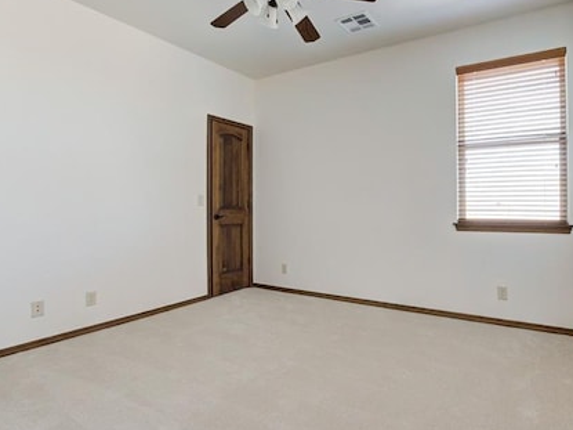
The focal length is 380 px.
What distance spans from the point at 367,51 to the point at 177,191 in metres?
2.49

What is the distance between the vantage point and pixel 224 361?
2.60m

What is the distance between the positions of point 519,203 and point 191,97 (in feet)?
11.3

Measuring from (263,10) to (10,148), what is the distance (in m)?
2.08

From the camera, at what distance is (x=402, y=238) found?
3.68 meters

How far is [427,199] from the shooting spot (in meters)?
3.49

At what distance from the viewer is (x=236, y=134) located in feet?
15.4

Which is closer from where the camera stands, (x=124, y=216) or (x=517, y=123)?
(x=517, y=123)

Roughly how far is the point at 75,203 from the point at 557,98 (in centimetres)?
405

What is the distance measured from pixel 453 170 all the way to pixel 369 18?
1542 mm

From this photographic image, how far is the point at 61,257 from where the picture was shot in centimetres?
321

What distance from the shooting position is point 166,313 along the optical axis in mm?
3844

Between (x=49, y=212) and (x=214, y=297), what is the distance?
73.8 inches

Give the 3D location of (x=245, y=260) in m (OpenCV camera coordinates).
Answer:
(-0.50, 0.57, 4.84)

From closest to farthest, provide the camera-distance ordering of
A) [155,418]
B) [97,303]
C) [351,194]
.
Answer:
[155,418], [97,303], [351,194]

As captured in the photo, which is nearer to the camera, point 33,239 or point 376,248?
point 33,239

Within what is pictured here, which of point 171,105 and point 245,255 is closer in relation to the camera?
point 171,105

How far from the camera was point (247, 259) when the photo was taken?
4868 millimetres

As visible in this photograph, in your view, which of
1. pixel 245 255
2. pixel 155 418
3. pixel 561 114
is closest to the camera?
pixel 155 418

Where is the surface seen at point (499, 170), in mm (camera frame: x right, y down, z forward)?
(1877, -389, 3108)

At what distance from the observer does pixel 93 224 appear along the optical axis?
11.2ft

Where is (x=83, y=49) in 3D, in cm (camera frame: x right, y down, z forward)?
(-167, -139, 331)

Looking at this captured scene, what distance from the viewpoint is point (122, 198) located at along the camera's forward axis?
11.9 feet
